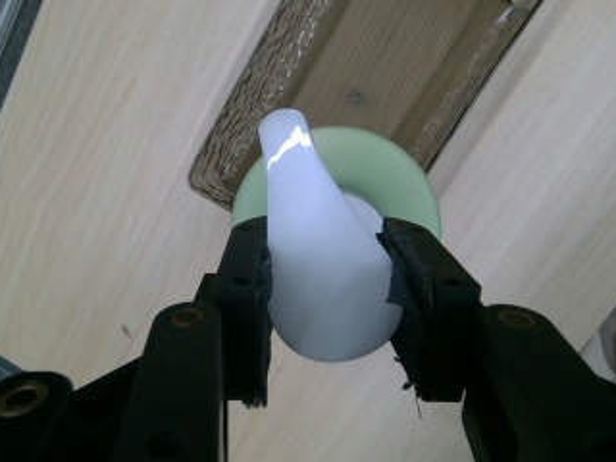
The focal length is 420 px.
[request] Camera distance of point [445, 116]?
[reply] roughly 14.3 inches
[request] Could you estimate how far point [156, 220] is from the camera?
[reply] roughly 16.1 inches
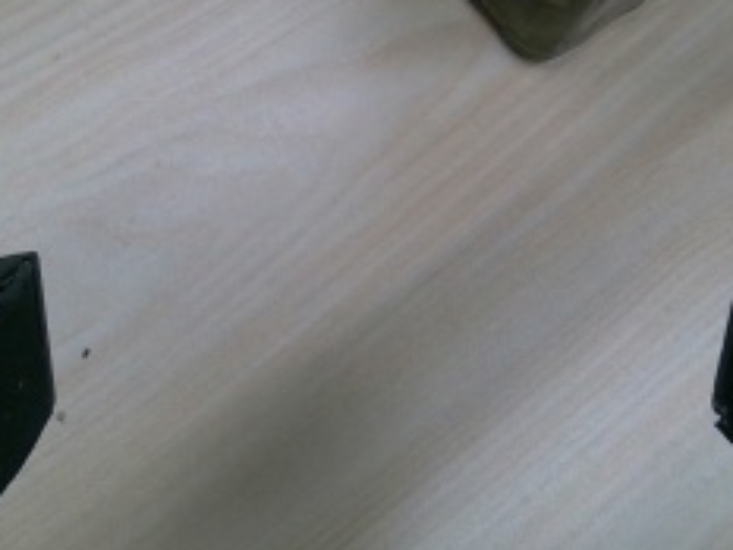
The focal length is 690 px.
[request] Camera distance of point [633, 416]?
[reply] roughly 6.7 inches
[request] Could you estimate how far point [297, 102] is from the camera?
[reply] roughly 6.9 inches
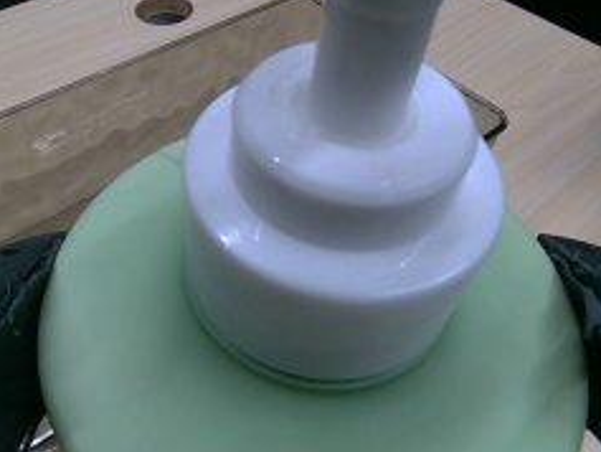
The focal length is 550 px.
[request] Camera distance of point [505, 59]?
[reply] roughly 17.9 inches
[request] Could you estimate how far point [467, 417] is from the camera?
[reply] roughly 2.9 inches
